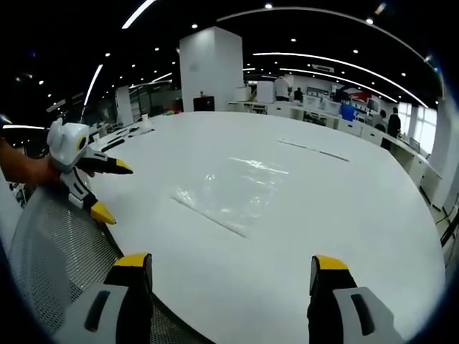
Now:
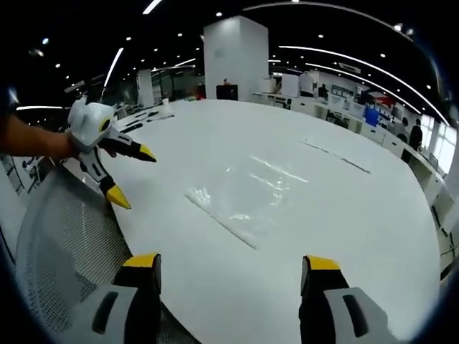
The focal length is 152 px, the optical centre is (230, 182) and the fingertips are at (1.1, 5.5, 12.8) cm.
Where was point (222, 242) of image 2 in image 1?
[213, 235]
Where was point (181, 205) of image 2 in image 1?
[168, 206]
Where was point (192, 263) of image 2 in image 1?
[184, 258]
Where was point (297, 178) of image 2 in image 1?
[281, 172]
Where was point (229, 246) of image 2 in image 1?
[220, 237]
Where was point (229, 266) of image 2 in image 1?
[222, 257]
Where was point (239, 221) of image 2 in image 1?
[227, 214]
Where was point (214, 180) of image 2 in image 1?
[198, 181]
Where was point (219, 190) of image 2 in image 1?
[204, 190]
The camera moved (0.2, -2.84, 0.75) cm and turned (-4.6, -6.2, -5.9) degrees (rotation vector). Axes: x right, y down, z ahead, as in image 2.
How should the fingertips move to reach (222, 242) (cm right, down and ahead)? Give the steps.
Match in image 1: (213, 235)
Lens distortion: small
With the camera's turn undone = (213, 235) rotated by (4.6, 6.2, 5.9) degrees = (225, 220)
Disparity in y = 220 − 242 = -22 px
Pixels from centre = 220 − 182 = 38 px
Depth = (focal length × move down − pixels from centre × move ahead) / disparity = (152 × (-2.84) − 38 × 0.75) / (-22) = (-431.68 − 28.5) / (-22) = -460.18 / (-22) = 20.9 cm
Right of the camera ≈ -1.1 cm
Down from the camera ≈ 8.8 cm
Offset = (right, down, depth) − fingertips = (-1.1, 8.8, 20.9) − (1.1, 5.5, 12.8) = (-2.2, 3.3, 8.1) cm
Between the fingers? no
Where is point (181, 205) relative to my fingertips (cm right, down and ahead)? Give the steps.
Match in image 1: (168, 206)
Lens distortion: small
With the camera's turn undone = (168, 206) rotated by (4.6, 6.2, 5.9) degrees = (185, 188)
Disparity in y = 188 − 205 = -17 px
Pixels from centre = 188 − 182 = 6 px
Depth = (focal length × move down − pixels from centre × move ahead) / disparity = (152 × (-2.84) − 6 × 0.75) / (-17) = (-431.68 − 4.5) / (-17) = -436.18 / (-17) = 25.7 cm
Right of the camera ≈ -8.5 cm
Down from the camera ≈ 4.1 cm
Offset = (right, down, depth) − fingertips = (-8.5, 4.1, 25.7) − (1.1, 5.5, 12.8) = (-9.6, -1.4, 12.9) cm
Between the fingers? no
